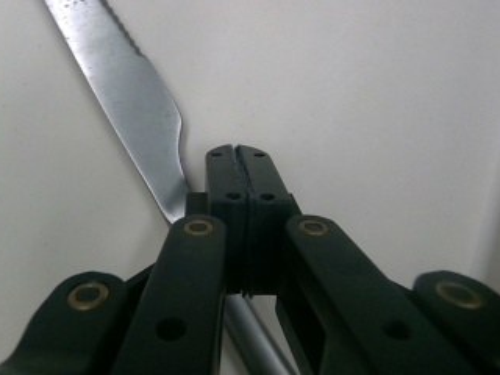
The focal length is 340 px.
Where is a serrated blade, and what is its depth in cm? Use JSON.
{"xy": [132, 102], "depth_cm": 10.9}
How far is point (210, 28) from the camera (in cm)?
11.4
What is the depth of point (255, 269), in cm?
8.1
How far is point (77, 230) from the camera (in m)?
0.10
